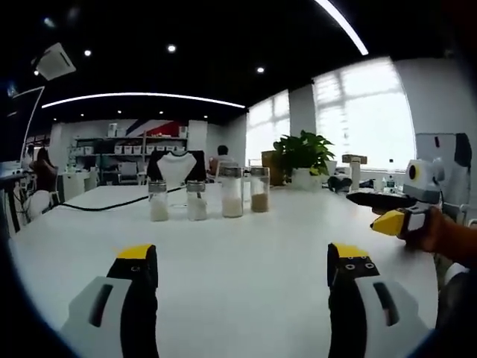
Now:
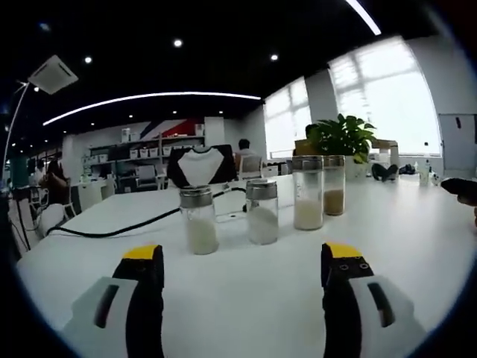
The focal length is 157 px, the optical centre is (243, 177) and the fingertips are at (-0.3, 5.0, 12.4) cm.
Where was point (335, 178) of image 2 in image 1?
[265, 185]
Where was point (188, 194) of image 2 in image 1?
[154, 184]
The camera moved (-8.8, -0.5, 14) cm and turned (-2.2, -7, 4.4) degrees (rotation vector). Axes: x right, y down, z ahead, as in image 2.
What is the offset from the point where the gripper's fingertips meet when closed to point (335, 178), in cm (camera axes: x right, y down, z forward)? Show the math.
Same point in image 1: (265, 185)
Lens distortion: too large to triangulate
Estimated depth: about 27.8 cm
Right of the camera: about 18.7 cm
Down from the camera: about 0.1 cm
Offset = (right, down, depth) - fingertips = (18.7, 0.1, 27.8) - (-0.3, 5.0, 12.4) = (19.0, -4.9, 15.4) cm
Between the fingers? no
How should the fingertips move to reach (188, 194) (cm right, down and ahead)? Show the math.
Same point in image 1: (154, 184)
Lens distortion: too large to triangulate
Estimated depth: about 18.3 cm
Right of the camera: about -6.7 cm
Down from the camera: about 2.0 cm
Offset = (right, down, depth) - fingertips = (-6.7, 2.0, 18.3) - (-0.3, 5.0, 12.4) = (-6.4, -3.0, 5.9) cm
Between the fingers? no
